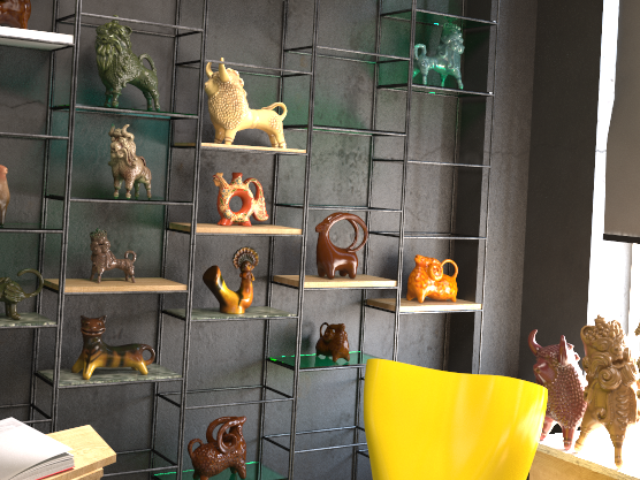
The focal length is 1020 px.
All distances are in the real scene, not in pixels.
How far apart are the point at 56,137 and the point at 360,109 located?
152cm

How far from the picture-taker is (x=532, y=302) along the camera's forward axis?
16.2 feet

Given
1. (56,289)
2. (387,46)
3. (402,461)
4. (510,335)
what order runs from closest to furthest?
1. (402,461)
2. (56,289)
3. (387,46)
4. (510,335)

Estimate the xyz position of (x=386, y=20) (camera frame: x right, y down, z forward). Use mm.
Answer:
(308, -1024, 4676)

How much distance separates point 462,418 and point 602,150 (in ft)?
5.70

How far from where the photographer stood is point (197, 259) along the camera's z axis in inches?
169

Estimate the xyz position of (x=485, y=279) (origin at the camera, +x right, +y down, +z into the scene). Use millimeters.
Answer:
(774, 182, 4762)

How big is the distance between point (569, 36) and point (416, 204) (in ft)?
3.55

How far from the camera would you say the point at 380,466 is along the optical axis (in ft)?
11.6

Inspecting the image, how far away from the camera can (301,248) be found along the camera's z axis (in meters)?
4.23

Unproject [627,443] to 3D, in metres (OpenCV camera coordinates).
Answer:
(1.22, 0.80, 4.05)

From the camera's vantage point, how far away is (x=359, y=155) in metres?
4.66

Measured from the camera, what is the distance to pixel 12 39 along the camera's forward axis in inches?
142

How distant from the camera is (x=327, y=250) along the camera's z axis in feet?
14.4

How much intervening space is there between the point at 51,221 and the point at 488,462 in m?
1.86

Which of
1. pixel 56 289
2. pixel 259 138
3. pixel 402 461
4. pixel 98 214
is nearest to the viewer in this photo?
pixel 402 461

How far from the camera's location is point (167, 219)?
4.19m

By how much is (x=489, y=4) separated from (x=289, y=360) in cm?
193

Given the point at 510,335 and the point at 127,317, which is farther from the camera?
the point at 510,335

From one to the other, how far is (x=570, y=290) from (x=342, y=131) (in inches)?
51.1

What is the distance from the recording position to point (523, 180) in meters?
4.96

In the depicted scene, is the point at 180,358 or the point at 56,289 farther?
the point at 180,358
